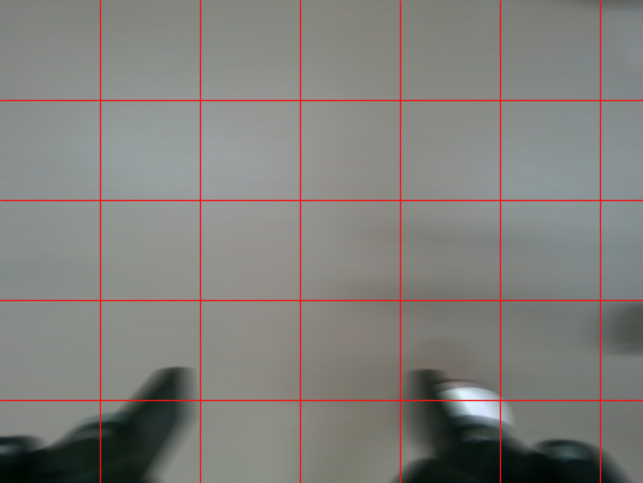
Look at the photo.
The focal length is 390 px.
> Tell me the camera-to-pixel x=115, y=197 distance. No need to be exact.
23 inches
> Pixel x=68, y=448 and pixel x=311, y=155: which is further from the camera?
pixel x=311, y=155
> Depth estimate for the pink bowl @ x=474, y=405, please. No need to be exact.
23 inches
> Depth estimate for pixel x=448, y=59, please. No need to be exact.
22 inches
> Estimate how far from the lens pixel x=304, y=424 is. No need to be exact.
25 inches
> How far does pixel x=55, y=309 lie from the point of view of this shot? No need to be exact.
24 inches
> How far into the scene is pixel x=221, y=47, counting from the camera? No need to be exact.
22 inches
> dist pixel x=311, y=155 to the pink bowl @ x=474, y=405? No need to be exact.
17 inches
